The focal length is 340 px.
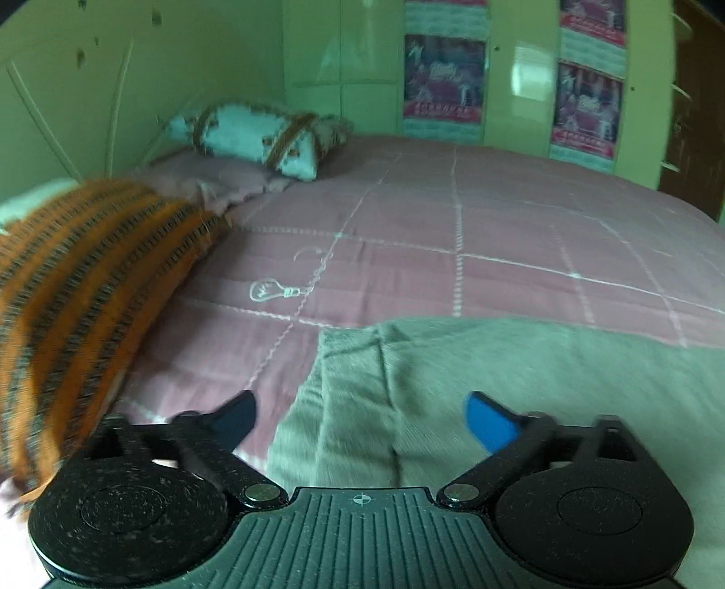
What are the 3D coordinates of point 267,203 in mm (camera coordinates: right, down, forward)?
(-155, -185, 520)

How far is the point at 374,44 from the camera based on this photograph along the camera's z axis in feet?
4.102

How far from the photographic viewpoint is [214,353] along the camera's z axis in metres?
0.275

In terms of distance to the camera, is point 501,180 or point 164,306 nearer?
point 164,306

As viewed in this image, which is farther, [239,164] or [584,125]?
[584,125]

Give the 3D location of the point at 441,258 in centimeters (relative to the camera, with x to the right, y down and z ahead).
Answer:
(9.3, -6.9, 39.2)

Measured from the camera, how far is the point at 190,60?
72.9cm

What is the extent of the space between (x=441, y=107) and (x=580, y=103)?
744 millimetres

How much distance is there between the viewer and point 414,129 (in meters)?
1.507

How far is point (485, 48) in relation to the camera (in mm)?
1162

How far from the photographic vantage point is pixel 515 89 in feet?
4.129

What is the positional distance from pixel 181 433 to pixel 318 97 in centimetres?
181.4

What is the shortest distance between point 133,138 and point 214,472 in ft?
3.073

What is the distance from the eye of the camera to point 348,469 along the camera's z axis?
17.7 centimetres

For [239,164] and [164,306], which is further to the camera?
[239,164]

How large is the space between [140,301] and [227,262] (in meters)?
0.140

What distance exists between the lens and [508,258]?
1.284ft

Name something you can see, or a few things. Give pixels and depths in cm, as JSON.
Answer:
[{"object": "orange striped pillow", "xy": [82, 290], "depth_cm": 21.0}, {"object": "pants", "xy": [499, 363], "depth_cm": 25.2}, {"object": "pale patterned pillow", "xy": [254, 136], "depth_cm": 59.9}]
